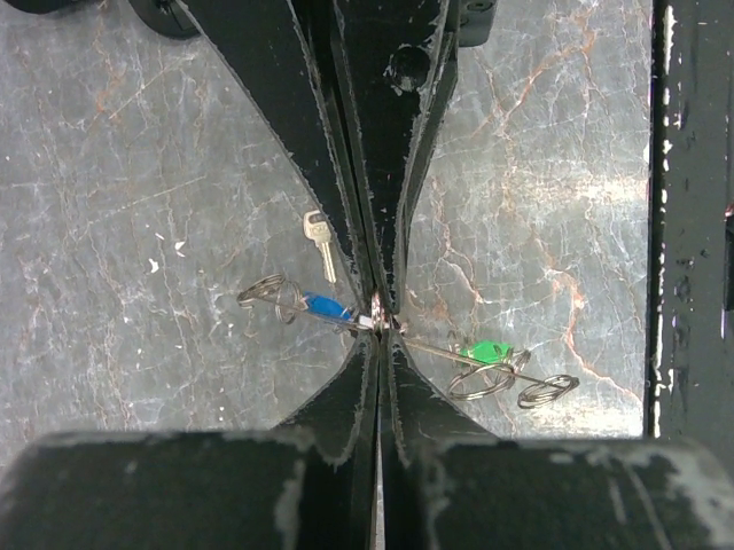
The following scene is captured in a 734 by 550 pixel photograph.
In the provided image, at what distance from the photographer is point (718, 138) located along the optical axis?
31.3 cm

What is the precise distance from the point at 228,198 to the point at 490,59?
212mm

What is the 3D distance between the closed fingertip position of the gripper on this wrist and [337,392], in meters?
0.054

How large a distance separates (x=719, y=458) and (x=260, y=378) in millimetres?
309

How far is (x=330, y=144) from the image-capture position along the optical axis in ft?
0.352

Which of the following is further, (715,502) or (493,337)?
(493,337)

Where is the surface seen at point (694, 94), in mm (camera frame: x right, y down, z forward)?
(216, -119, 317)

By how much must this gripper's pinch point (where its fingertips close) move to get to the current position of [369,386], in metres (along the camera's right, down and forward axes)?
(-0.003, 0.003, -0.049)

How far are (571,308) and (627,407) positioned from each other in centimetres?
7.3

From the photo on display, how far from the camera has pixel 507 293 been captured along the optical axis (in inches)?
13.10

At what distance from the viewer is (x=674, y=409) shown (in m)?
0.311

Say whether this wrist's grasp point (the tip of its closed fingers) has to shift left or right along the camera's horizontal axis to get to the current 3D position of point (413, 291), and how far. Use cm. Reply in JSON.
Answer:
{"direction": "right", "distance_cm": 2.8}

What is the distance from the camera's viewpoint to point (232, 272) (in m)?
0.367

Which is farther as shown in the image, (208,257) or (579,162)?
(208,257)

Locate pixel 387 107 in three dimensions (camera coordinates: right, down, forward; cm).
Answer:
(0.4, -3.4, 9.9)

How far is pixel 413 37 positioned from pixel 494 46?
28.9cm

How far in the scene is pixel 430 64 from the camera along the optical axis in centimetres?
9.3

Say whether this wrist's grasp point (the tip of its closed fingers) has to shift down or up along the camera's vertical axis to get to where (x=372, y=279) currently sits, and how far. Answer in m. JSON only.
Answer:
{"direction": "up", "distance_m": 0.018}

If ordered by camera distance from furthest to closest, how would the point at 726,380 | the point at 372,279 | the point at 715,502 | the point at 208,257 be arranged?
1. the point at 208,257
2. the point at 726,380
3. the point at 372,279
4. the point at 715,502

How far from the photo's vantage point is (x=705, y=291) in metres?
0.311

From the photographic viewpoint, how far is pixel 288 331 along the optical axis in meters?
0.358

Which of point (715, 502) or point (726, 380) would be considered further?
point (726, 380)

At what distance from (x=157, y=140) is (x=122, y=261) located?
96 millimetres

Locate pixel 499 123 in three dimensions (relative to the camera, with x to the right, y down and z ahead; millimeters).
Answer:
(91, -105, 338)

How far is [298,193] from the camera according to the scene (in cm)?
36.1

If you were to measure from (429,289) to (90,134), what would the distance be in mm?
288

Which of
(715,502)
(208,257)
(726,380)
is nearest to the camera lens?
(715,502)
